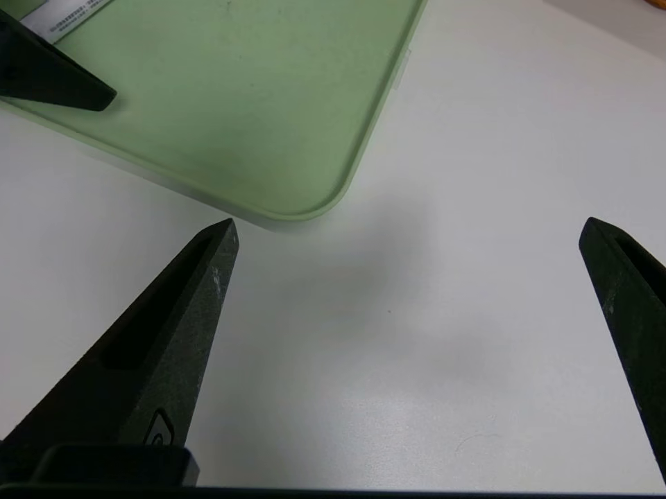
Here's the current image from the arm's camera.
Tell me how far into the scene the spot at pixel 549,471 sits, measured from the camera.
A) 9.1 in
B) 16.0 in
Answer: A
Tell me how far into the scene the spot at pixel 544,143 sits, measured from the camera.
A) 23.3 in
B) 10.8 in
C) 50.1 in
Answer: B
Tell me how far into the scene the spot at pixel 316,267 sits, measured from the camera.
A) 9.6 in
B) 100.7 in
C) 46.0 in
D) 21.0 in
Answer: A
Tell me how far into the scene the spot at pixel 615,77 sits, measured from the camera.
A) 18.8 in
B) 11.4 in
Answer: B
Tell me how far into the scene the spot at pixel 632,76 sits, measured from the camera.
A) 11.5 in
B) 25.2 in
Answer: A
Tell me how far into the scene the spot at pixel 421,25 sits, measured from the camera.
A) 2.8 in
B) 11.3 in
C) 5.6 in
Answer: B
